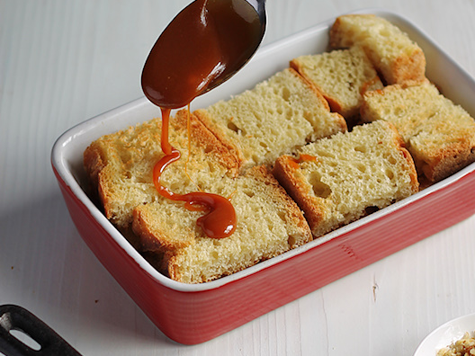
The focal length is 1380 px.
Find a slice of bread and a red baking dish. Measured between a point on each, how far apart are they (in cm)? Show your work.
Slice of bread: pixel (234, 251), depth ≈ 68.6 cm
Red baking dish: pixel (309, 258), depth ≈ 68.9 cm
Gap across the image ≈ 3.8 cm
Depth gap = 68.9 − 68.6 = 0.3 cm
Straight-line distance = √(gap across the image² + depth gap²) = √(3.8² + 0.3²) = 3.8 cm
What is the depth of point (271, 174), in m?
0.73
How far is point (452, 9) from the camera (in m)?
0.91
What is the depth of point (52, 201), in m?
0.77
